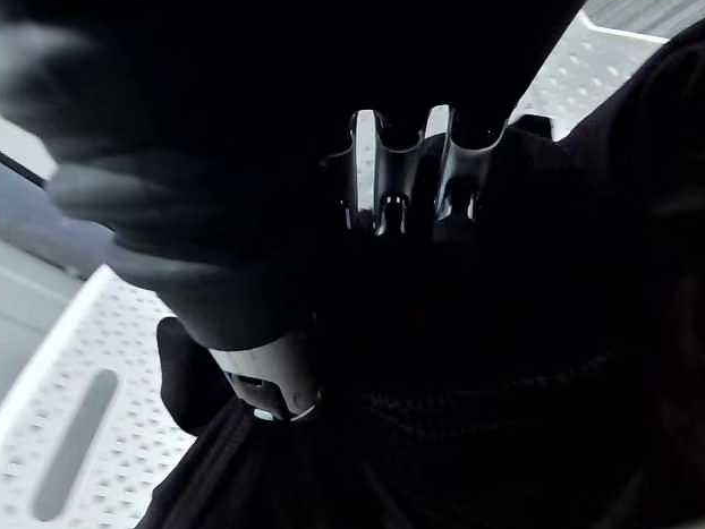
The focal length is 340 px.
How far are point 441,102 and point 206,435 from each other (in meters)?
0.099

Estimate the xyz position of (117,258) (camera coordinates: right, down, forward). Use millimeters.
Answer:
(-42, -1, 61)

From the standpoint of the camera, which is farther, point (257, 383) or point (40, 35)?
point (257, 383)

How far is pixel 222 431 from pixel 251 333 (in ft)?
0.118

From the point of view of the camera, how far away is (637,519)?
9.3 cm

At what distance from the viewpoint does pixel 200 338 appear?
0.070 m

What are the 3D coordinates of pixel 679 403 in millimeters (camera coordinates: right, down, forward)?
(96, 41, 100)

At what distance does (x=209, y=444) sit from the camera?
8.8cm

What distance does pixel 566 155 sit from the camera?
132mm

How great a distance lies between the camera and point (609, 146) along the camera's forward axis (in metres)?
0.128

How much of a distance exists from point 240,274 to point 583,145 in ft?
0.471

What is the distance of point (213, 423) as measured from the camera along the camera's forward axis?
90mm

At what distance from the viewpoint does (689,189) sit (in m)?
0.116

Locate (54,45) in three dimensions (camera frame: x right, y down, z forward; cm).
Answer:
(-3.3, -2.5, 3.8)

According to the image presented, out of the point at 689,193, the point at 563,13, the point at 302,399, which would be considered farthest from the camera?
the point at 689,193

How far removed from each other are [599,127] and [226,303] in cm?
14.9

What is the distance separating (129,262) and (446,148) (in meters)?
0.085

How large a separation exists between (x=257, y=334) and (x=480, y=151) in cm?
7.5

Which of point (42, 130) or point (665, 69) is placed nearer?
point (42, 130)

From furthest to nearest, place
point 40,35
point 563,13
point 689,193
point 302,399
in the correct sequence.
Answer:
point 689,193 > point 302,399 > point 563,13 > point 40,35

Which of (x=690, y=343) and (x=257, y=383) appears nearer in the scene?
(x=257, y=383)

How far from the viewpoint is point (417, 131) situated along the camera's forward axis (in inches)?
3.66

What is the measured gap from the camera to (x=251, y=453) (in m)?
0.087
